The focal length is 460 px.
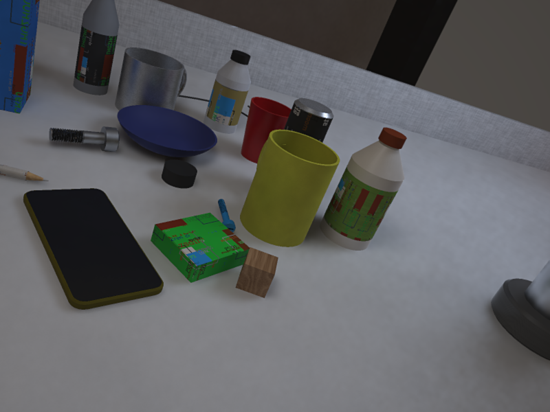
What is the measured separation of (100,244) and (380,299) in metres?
0.295

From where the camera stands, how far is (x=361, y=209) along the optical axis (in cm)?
54.6

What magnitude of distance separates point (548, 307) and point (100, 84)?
0.681 m

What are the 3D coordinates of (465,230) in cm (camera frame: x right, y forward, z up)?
(31.6, 76.3, -4.1)

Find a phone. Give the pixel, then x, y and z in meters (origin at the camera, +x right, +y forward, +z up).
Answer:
(91, 248), at (-0.160, 0.400, -0.037)

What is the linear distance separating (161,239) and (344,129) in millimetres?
689

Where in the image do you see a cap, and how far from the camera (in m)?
(179, 174), 0.550 m

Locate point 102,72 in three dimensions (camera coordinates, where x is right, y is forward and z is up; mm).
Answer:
(-263, 701, 205)

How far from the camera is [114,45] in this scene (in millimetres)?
696

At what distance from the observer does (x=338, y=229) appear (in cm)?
56.6

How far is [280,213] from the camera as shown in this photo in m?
0.502

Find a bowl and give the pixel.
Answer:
(166, 130)

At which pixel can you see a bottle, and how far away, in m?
(365, 192), 0.537 m

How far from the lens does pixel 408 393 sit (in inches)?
15.50

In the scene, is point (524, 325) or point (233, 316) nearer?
point (233, 316)

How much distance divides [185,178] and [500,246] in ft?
1.731

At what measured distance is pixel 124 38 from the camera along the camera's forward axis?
98.7 cm

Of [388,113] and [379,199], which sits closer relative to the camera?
[379,199]

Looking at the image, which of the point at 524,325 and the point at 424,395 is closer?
the point at 424,395

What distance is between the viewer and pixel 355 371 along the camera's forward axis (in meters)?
0.394

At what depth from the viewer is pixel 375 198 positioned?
1.767 ft
